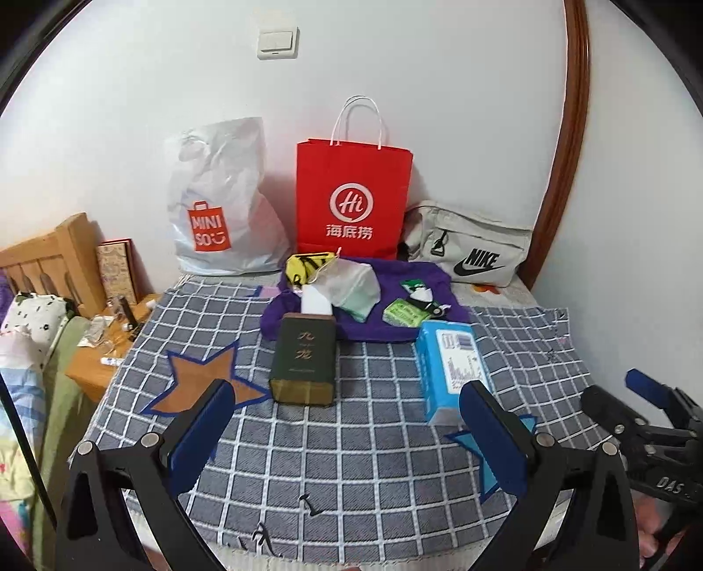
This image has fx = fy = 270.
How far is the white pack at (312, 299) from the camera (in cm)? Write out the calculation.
Real size ≈ 4.9 cm
Edges: (301, 299), (330, 300)
Apparent size = √((330 − 301)² + (300 − 299)²) = 29 px
Depth = focal length × real size / apparent size = 270 × 4.9 / 29 = 45.6 cm
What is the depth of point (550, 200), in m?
0.60
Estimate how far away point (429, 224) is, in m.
0.57
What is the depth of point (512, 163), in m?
0.56
